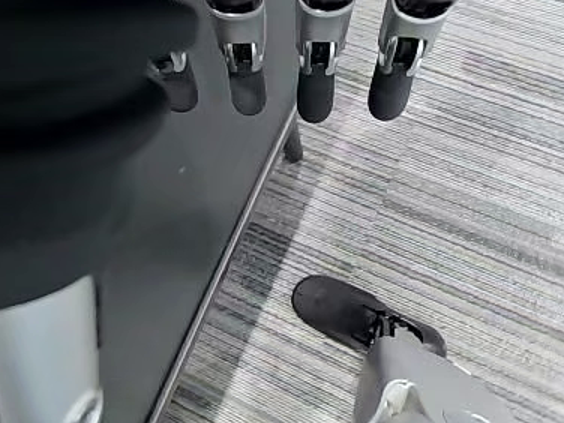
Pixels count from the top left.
Input: Distance from camera: which is greater, point (386, 57) or point (501, 281)?
Output: point (501, 281)
Input: Do you think point (497, 299) or point (105, 282) is closer to the camera?
Output: point (105, 282)
Input: Camera-to-point (441, 45) range?
Output: 615 millimetres
Input: How far into the scene is point (455, 63), counting from the camera?
Output: 607 millimetres
Input: How far is point (279, 363) from me, looking through this camera?
Output: 562 millimetres
Input: how far between point (455, 63) and point (386, 57)
Output: 506 millimetres
